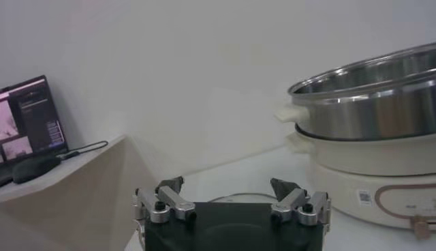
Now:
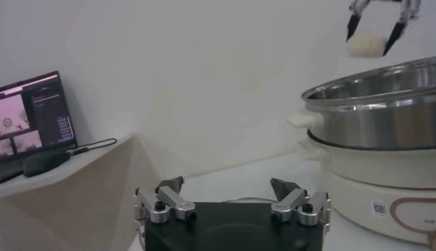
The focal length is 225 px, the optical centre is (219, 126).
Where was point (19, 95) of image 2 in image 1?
[6, 102]
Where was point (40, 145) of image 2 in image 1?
[30, 151]
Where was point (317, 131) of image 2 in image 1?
[303, 125]
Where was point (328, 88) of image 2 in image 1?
[314, 82]
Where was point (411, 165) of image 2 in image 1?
[393, 153]
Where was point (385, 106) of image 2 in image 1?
[367, 97]
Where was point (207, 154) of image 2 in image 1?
[200, 152]
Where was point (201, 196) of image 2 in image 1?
[195, 194]
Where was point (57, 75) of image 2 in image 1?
[44, 79]
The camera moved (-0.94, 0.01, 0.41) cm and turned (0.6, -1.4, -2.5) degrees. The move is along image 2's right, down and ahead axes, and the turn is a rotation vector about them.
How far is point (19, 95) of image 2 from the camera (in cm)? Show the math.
Same point in image 1: (6, 102)
Lens distortion: small
Corrected for the turn = (6, 102) rotated by (-0.6, 1.4, 2.5) degrees = (18, 96)
Parallax in x = 18 − 19 = -1 px, too small to triangulate
Depth by eye ≈ 71.8 cm
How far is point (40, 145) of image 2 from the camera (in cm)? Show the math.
Same point in image 1: (30, 151)
Lens distortion: small
Corrected for the turn = (30, 151) rotated by (-0.6, 1.4, 2.5) degrees = (38, 145)
Parallax in x = 38 − 40 = -2 px, too small to triangulate
Depth by eye ≈ 73.4 cm
